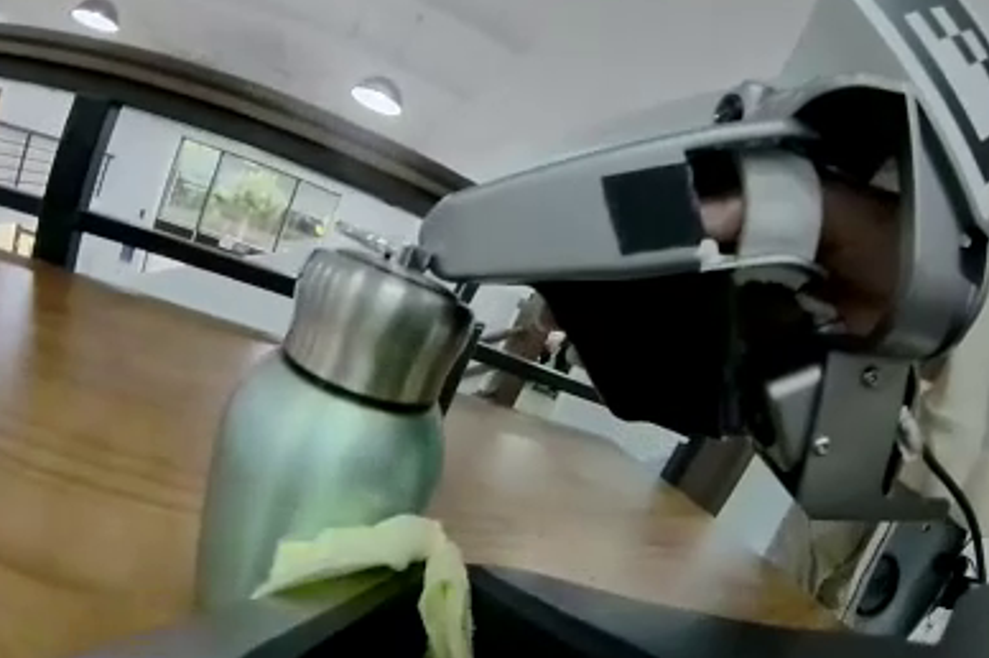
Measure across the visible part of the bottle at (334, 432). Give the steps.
Physical size ≈ 6.2 cm
Edge pixels: (227, 410), (442, 455)
Apparent size = sqrt((442 - 227)^2 + (455 - 410)^2) = 220 px
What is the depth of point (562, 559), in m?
0.258
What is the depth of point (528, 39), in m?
3.031
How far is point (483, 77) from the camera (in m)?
3.778
